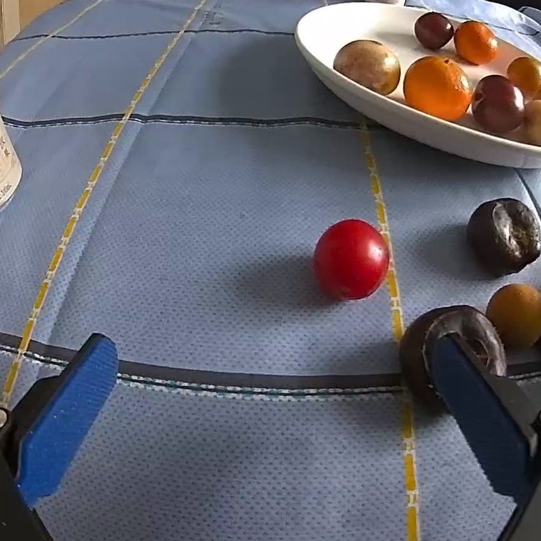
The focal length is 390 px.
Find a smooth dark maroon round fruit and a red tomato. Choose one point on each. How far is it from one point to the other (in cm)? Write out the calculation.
Smooth dark maroon round fruit: at (432, 29), depth: about 31.7 cm
Red tomato: at (351, 251), depth: about 14.6 cm
Offset in the image plane: about 23.6 cm
Depth offset = 31.7 - 14.6 = 17.1 cm
Total distance = sqrt(offset in the image plane^2 + depth offset^2) = sqrt(23.6^2 + 17.1^2) = 29.1 cm
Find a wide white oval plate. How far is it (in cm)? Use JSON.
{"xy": [327, 29], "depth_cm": 29.9}
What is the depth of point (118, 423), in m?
0.122
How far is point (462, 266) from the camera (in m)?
0.174
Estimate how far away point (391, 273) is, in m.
0.171
